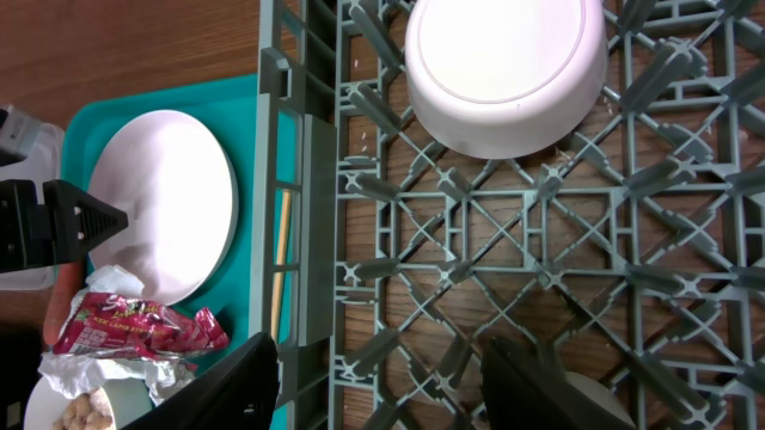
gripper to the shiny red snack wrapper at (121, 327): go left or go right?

Left, as far as I can tell.

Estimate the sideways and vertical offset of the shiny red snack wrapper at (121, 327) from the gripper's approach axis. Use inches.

It's 9in to the left and 6in down in the gripper's frame.

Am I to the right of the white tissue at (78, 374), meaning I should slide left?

yes

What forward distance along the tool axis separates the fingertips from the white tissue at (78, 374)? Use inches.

6in more.

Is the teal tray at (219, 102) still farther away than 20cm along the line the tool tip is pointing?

yes

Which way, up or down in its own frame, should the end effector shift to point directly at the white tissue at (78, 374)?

To aim directly at the white tissue at (78, 374), the end effector must shift, in its own frame, down.

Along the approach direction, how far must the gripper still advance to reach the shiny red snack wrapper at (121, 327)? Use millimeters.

186mm or so.

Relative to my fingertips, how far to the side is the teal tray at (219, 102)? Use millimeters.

From here, 155mm to the left.

